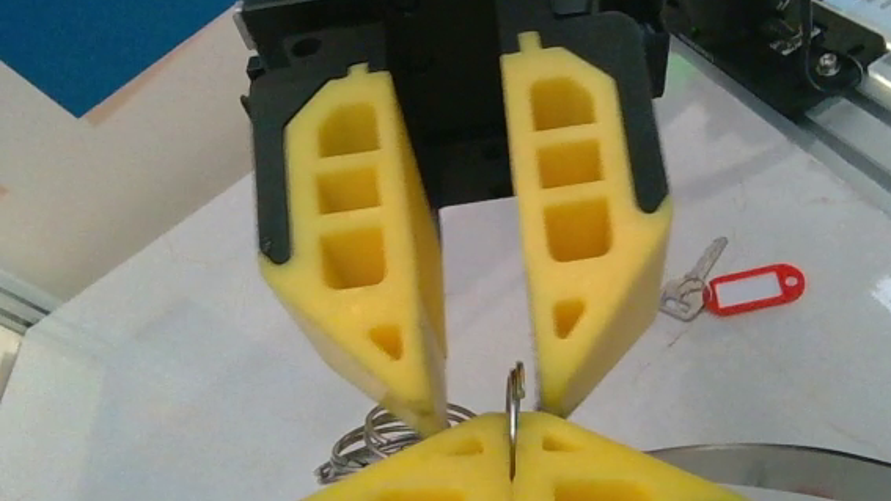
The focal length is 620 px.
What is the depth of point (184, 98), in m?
0.649
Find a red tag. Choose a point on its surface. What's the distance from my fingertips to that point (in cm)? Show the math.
Where the fingertips would meet: pixel (514, 447), depth ≈ 9.4 cm
Red tag: pixel (773, 285), depth ≈ 30.2 cm
Forward = object depth − fingertip depth = 30.2 − 9.4 = 20.8 cm
Right of the fingertips ≈ 13.1 cm
Down from the fingertips ≈ -0.2 cm
Distance = √(forward² + right² + down²) = √(20.8² + 13.1² + (-0.2)²) = 24.6 cm
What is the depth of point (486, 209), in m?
0.439
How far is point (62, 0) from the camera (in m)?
0.568
